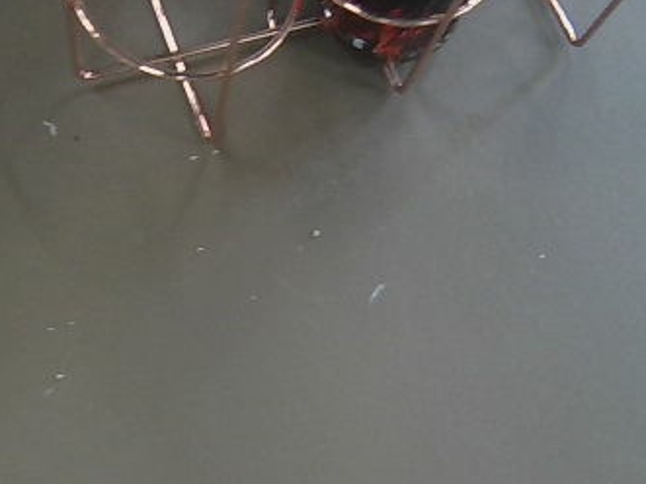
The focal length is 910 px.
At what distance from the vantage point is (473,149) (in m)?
0.41

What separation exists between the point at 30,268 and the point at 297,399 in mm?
119

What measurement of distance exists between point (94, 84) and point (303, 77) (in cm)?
9.2

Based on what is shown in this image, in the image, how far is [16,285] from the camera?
0.35 m

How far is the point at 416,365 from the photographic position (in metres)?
0.37

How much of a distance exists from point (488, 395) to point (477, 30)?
17.1 centimetres

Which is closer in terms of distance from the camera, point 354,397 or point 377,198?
point 354,397

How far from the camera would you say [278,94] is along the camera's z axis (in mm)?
405

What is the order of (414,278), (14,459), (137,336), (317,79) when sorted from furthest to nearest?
(317,79)
(414,278)
(137,336)
(14,459)

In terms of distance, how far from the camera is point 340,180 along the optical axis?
0.40m

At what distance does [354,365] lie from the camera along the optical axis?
1.206 ft

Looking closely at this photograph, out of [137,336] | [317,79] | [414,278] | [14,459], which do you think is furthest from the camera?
[317,79]

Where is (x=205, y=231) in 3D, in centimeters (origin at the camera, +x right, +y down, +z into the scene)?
(-4.9, -0.5, 37.6)

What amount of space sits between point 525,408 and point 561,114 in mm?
138

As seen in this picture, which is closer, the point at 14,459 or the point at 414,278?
the point at 14,459

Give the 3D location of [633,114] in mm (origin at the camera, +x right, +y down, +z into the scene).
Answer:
(140, -57, 437)

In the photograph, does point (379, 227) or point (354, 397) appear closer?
point (354, 397)

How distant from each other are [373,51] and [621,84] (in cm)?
11.9

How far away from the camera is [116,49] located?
39.6cm

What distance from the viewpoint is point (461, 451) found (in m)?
0.36

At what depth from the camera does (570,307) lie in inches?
15.62

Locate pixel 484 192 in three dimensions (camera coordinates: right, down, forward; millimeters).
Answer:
(69, -21, 408)

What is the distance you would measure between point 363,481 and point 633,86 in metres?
0.23
